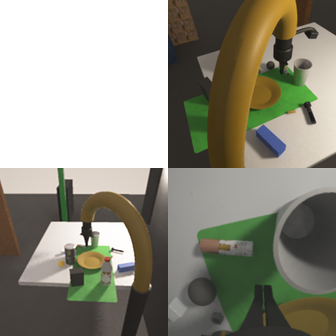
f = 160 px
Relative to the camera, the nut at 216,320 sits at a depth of 250 millimetres.
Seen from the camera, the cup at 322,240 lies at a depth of 157 millimetres.
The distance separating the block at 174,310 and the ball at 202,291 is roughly 78 millimetres.
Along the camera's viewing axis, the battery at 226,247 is 190 millimetres out.
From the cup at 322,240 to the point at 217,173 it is 145 millimetres.
